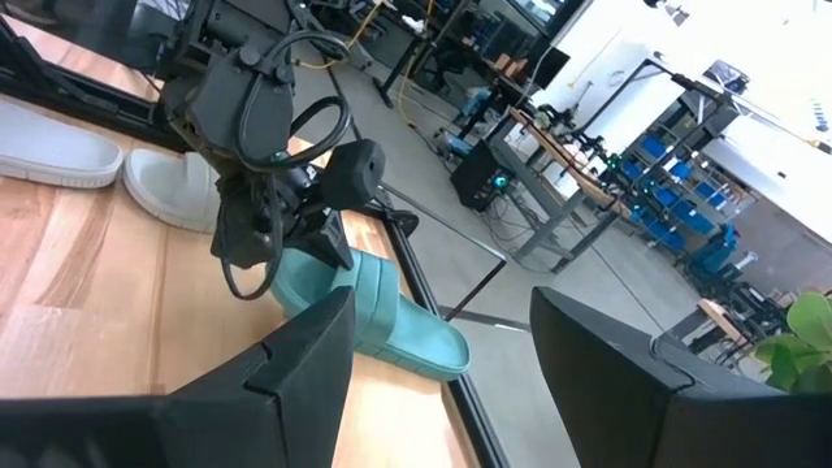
From the lens, the teal slide at 406,337 is about 18.0 inches away.
The in-plane displacement between the gripper axis and the teal slide at 406,337 amounts to 0.8 inches to the left and 8.4 inches down.
